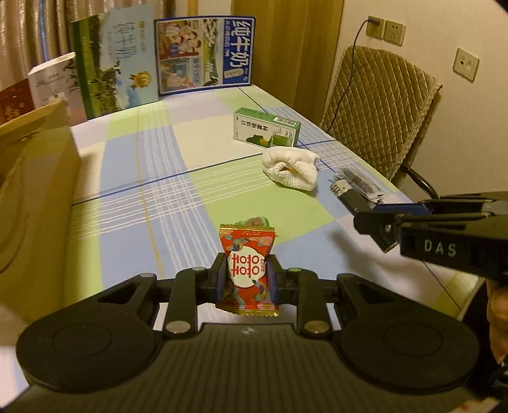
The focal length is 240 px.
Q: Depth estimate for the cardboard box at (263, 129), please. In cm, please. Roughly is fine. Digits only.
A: 40
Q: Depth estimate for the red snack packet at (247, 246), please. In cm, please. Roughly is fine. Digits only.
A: 16
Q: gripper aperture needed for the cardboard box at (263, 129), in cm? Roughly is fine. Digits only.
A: 6
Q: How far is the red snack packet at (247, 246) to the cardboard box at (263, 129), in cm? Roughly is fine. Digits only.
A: 29
